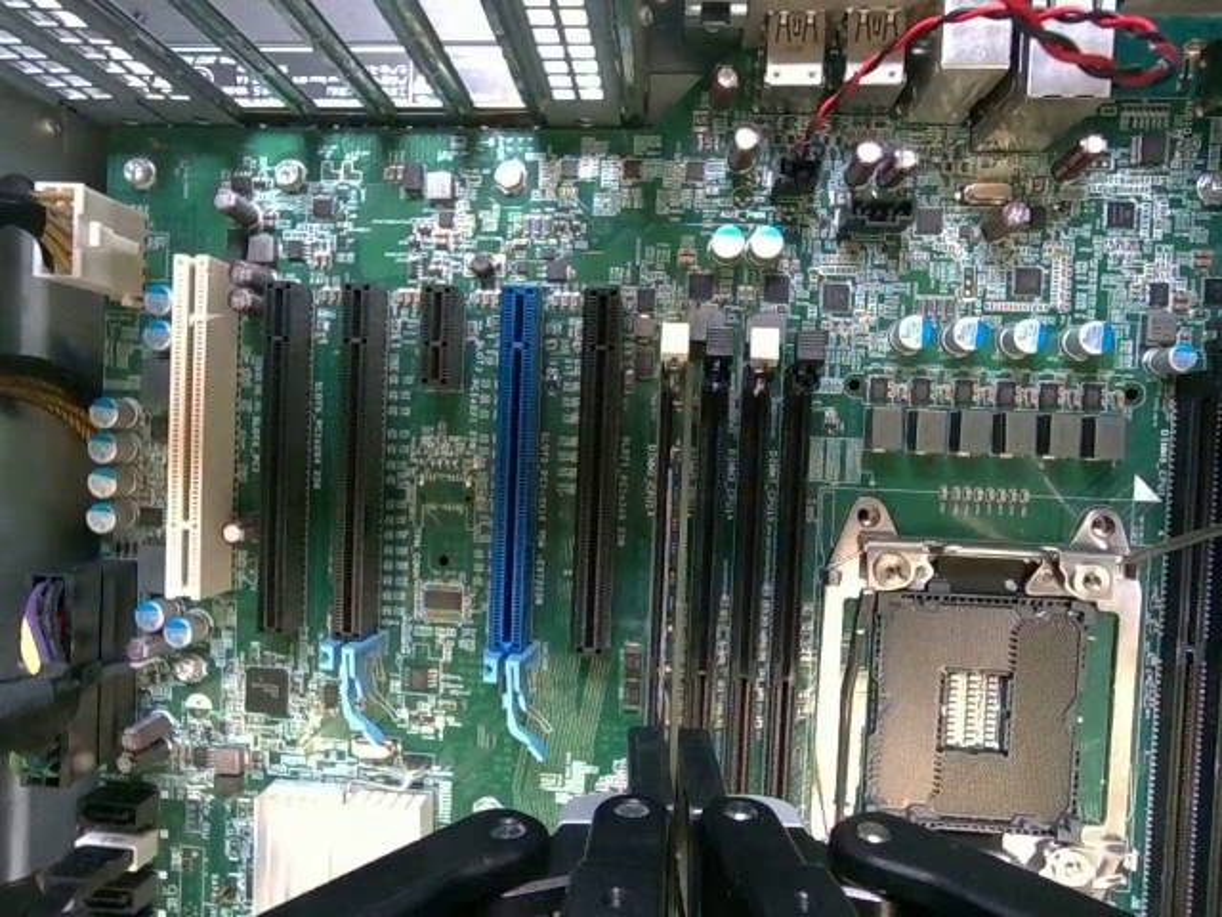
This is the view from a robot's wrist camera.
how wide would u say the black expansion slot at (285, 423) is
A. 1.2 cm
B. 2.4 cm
A
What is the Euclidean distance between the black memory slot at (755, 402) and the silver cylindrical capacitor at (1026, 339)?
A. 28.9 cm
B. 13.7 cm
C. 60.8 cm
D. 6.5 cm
D
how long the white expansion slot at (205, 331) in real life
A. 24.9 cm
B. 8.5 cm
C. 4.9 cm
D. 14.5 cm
B
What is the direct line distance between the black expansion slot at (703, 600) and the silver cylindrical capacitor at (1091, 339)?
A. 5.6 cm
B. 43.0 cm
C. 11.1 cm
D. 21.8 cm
C
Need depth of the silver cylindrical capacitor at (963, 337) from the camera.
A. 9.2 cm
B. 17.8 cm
B
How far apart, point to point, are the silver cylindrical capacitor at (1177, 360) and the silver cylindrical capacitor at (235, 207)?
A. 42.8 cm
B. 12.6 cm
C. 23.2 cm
C
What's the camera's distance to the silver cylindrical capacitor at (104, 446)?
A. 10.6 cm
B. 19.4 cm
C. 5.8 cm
B
